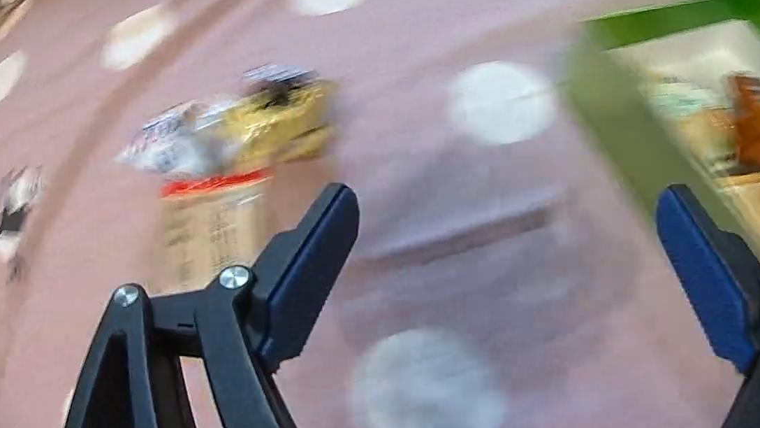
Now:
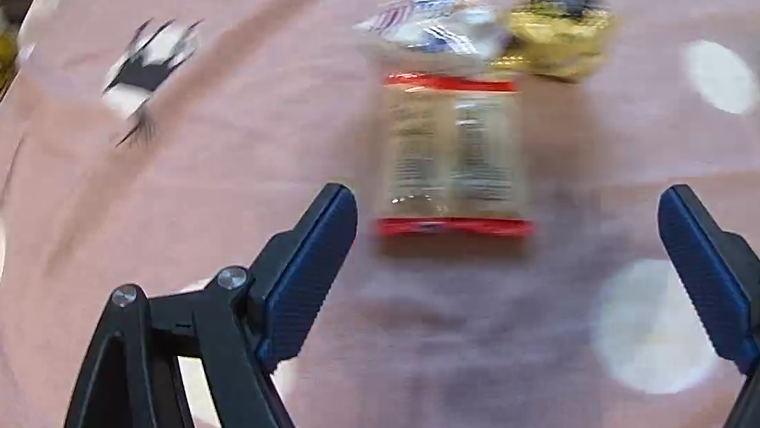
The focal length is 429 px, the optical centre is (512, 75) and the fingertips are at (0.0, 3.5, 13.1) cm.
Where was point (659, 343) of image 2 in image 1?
[427, 413]
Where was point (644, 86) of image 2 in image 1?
[398, 141]
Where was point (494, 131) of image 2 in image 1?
[241, 227]
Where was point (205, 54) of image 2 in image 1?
[46, 195]
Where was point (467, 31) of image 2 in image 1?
[193, 141]
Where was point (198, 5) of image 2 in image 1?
[38, 149]
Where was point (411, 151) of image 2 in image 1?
[180, 257]
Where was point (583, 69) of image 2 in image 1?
[317, 144]
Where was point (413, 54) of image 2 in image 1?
[159, 173]
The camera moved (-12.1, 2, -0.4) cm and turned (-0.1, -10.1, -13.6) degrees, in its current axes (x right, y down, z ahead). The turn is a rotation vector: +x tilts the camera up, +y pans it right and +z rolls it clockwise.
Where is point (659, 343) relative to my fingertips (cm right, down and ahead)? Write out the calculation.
Same point in image 1: (427, 413)
Lens distortion: too large to triangulate
Depth by eye: about 16.5 cm
Right of the camera: about 6.9 cm
Down from the camera: about 12.7 cm
From the fingertips = (right, down, depth) - fingertips = (6.9, 12.7, 16.5) - (0.0, 3.5, 13.1) = (6.9, 9.2, 3.4) cm
Would closing now pinch that exact spot? no
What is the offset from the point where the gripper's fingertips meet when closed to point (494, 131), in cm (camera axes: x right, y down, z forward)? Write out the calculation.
Same point in image 1: (241, 227)
Lens distortion: too large to triangulate
Depth by eye: about 22.0 cm
Right of the camera = (x - centre x) * depth / focal length = (494 - 512) * 22.0 / 429 = -0.9 cm
Down from the camera = (y - centre y) * depth / focal length = (131 - 75) * 22.0 / 429 = 2.9 cm
From the fingertips = (right, down, depth) - fingertips = (-0.9, 2.9, 22.0) - (0.0, 3.5, 13.1) = (-0.9, -0.6, 8.9) cm
Would closing now pinch that exact spot? no
